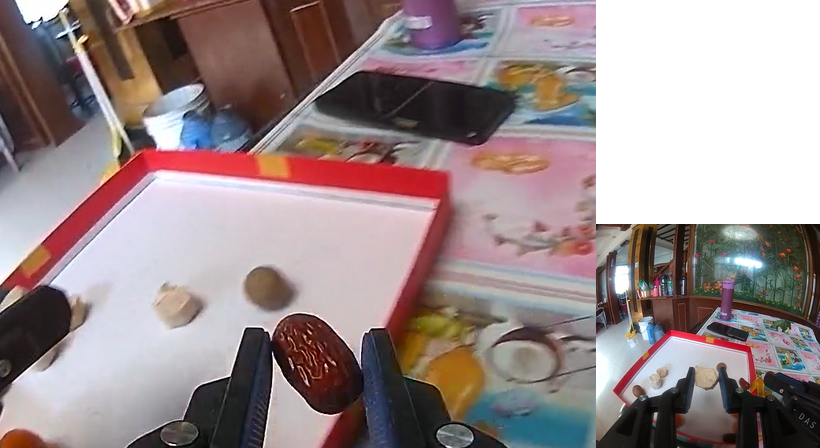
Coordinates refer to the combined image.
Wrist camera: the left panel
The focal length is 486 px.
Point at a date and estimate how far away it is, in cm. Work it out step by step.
Pixel: (316, 370)
Edge pixels: (290, 386), (342, 339)
Size in pixels = sqrt((342 - 290)^2 + (386 - 339)^2) = 70 px
True size: about 1.8 cm
Depth = focal length * true size / size in pixels = 486 * 1.8 / 70 = 12.5 cm
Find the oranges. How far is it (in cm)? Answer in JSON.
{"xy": [24, 443], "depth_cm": 18.6}
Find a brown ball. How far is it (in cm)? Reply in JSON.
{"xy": [267, 285], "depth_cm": 24.3}
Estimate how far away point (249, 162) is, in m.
0.337
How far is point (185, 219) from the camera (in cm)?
34.1
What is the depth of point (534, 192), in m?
0.276
